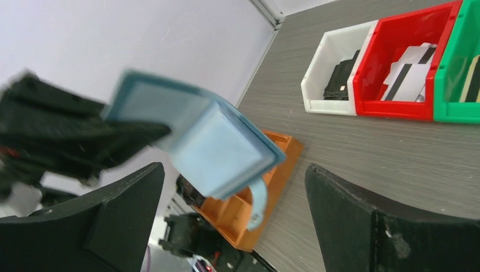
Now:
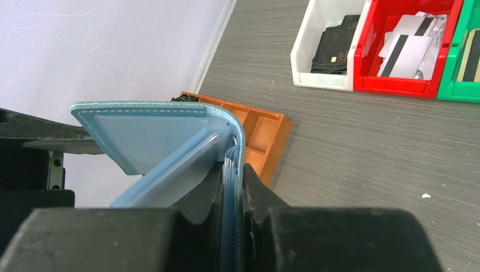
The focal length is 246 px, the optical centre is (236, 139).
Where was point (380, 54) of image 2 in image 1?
[385, 82]
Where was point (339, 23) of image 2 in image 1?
[352, 57]
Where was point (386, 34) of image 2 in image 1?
[392, 64]
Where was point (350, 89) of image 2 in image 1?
[354, 113]
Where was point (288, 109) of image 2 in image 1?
[301, 134]
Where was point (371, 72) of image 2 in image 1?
[376, 99]
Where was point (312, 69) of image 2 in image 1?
[324, 98]
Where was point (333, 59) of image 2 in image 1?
[342, 88]
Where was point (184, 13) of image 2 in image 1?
[225, 55]
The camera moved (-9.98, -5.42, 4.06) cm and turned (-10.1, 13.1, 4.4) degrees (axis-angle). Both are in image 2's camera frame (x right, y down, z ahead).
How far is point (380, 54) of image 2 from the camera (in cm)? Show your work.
Same point in image 1: (385, 82)
Lens distortion: small
Without the rotation = (385, 82) rotated by (10.1, -13.1, -4.4) degrees = (317, 33)
Disparity in x = 317 - 380 = -63 px
Pixels from centre = 317 - 236 = 81 px
Depth = (focal length × move right - pixels from centre × move ahead) / disparity = (246 × (-9.98) - 81 × 4.06) / (-63) = (-2455.08 - 328.86) / (-63) = -2783.94 / (-63) = 44.2 cm
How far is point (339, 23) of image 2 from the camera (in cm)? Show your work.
Same point in image 1: (352, 57)
Lens distortion: small
Without the rotation = (352, 57) rotated by (10.1, -13.1, -4.4) degrees = (287, 7)
Disparity in x = 287 - 339 = -52 px
Pixels from centre = 287 - 236 = 51 px
Depth = (focal length × move right - pixels from centre × move ahead) / disparity = (246 × (-9.98) - 51 × 4.06) / (-52) = (-2455.08 - 207.06) / (-52) = -2662.14 / (-52) = 51.2 cm
